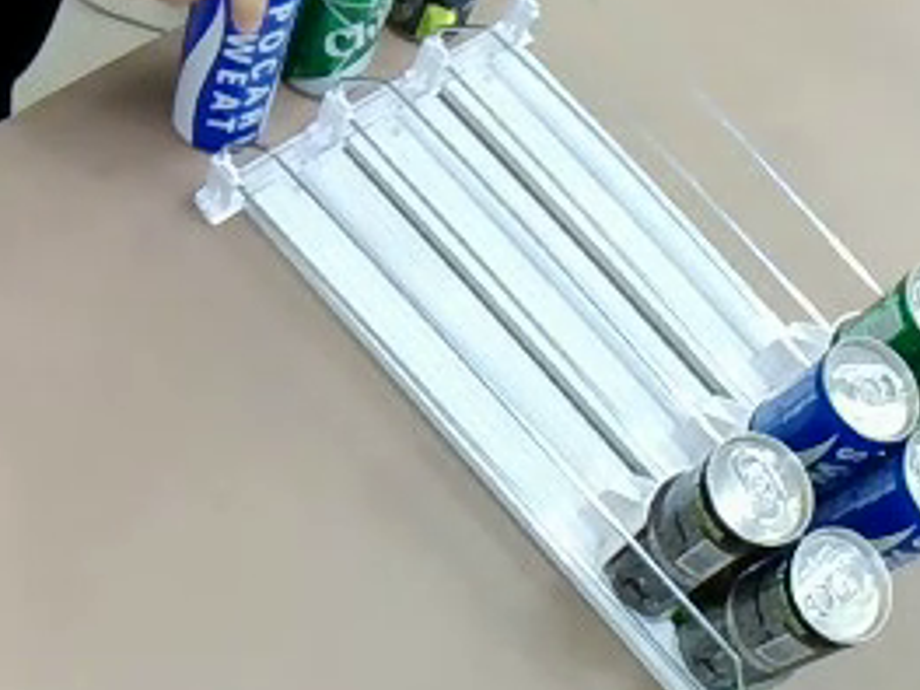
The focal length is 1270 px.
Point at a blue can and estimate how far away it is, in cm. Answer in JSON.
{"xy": [851, 411], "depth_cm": 54.0}
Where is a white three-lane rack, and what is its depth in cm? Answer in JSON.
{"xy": [460, 211], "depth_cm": 67.4}
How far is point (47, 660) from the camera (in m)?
0.54
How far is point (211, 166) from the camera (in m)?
0.64
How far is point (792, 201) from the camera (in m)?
0.76
